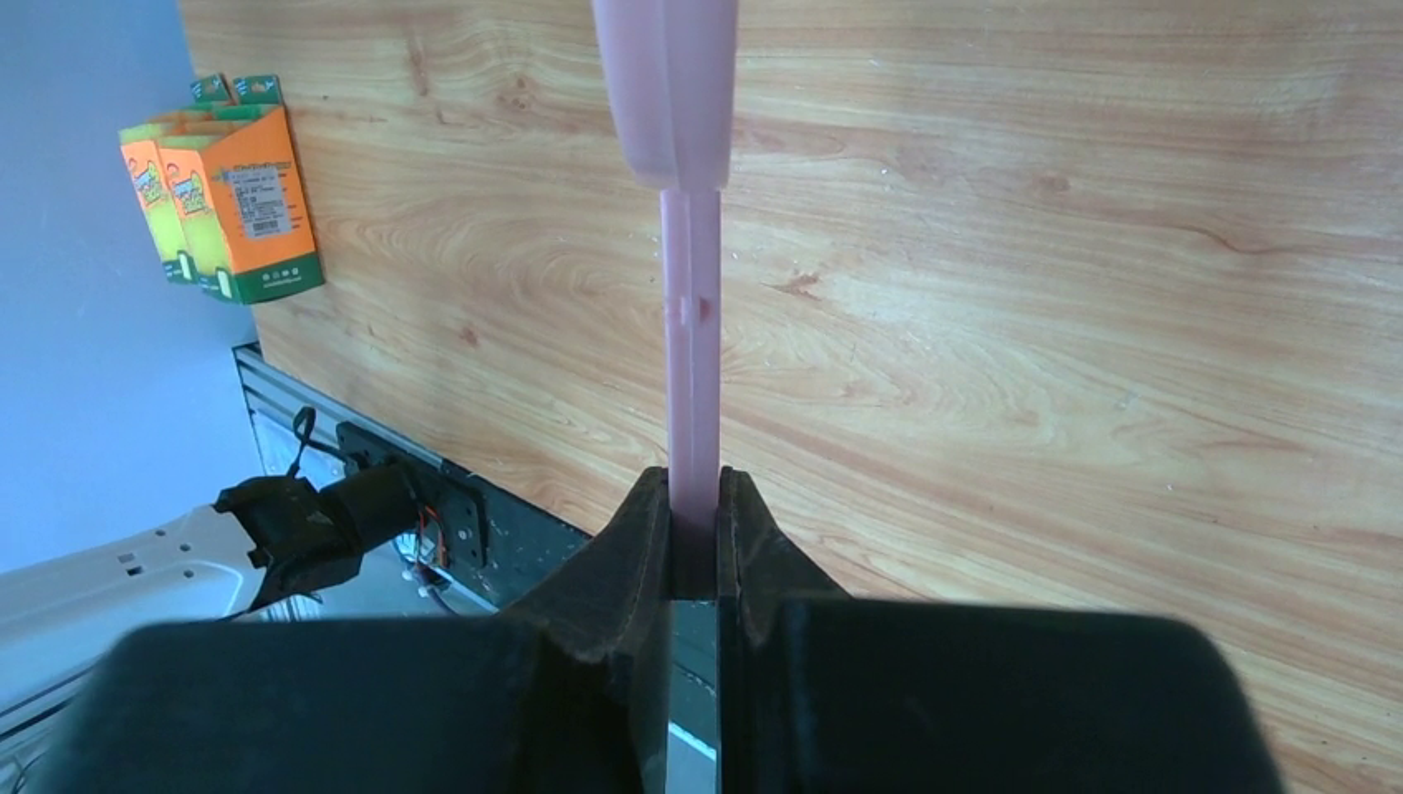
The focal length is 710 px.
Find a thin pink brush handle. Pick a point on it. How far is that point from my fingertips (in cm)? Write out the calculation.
Where the fingertips would meet: pixel (665, 479), depth ≈ 14.9 cm
Thin pink brush handle: pixel (689, 205), depth ≈ 10.4 cm
Ahead = object depth − fingertip depth = 10.4 − 14.9 = -4.5 cm
Right of the fingertips ≈ 0.5 cm
Down from the fingertips ≈ -4.5 cm
Distance = √(ahead² + right² + down²) = √((-4.5)² + 0.5² + (-4.5)²) = 6.4 cm
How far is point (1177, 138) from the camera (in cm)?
22.4
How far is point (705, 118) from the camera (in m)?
0.097
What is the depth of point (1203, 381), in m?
0.242
